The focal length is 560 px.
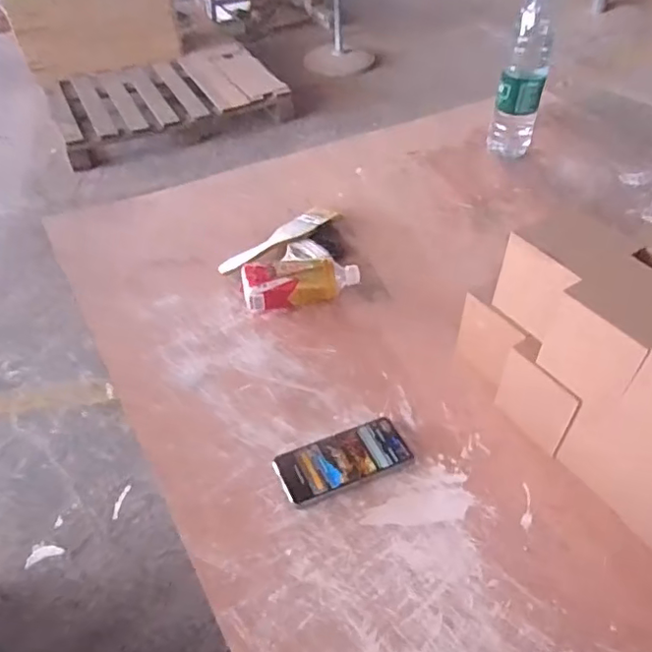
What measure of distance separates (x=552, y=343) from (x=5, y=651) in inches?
51.35

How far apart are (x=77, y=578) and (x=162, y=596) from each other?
0.726 ft

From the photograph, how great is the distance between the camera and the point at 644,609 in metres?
0.558

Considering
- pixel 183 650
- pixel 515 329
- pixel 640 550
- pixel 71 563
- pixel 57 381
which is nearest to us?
pixel 640 550

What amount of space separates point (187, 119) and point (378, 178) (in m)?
1.870

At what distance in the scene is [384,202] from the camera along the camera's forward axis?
1.132 metres

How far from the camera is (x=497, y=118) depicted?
1216mm

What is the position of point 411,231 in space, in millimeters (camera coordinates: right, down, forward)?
(160, -172, 1064)

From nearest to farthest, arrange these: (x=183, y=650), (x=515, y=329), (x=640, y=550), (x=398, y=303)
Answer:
(x=640, y=550), (x=515, y=329), (x=398, y=303), (x=183, y=650)

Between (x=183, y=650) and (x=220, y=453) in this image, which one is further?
(x=183, y=650)

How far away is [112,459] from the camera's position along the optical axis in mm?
1524

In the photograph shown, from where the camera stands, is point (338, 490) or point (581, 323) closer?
point (581, 323)

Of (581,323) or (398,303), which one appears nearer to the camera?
(581,323)

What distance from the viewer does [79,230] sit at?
995 mm

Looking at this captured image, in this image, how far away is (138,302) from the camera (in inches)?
36.07

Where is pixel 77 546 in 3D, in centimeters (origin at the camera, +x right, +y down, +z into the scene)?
(-61.6, 54.7, 135.7)

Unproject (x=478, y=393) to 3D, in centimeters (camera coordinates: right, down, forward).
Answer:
(21.6, 9.7, 78.1)

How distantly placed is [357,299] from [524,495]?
1.337ft

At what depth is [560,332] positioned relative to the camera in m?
0.621

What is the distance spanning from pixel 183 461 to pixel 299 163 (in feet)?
2.368

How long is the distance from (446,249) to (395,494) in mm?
512

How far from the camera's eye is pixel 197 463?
697mm

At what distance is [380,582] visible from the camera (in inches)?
22.86
